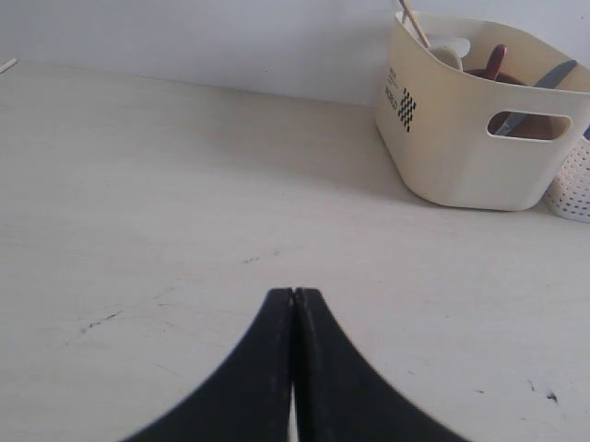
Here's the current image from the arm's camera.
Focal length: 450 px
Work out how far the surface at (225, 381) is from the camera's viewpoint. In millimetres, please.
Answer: 74 millimetres or so.
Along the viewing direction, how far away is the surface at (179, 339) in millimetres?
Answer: About 307 millimetres from the camera.
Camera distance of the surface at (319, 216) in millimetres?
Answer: 438 millimetres, roughly.
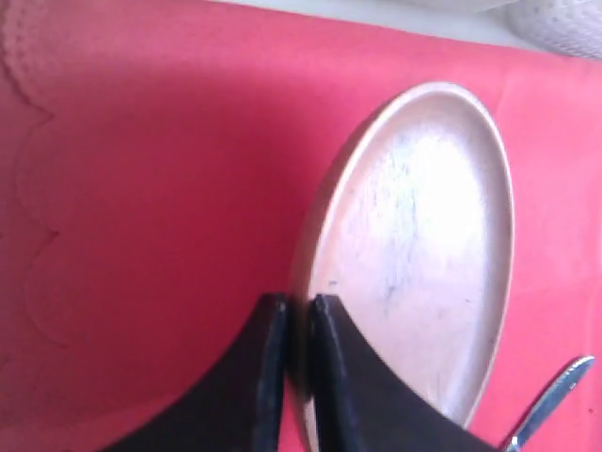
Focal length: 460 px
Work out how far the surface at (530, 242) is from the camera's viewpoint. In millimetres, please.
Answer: 296 millimetres or so.
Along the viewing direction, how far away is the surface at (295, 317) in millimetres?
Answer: About 104 millimetres from the camera.
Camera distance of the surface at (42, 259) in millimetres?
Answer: 138 millimetres, roughly.
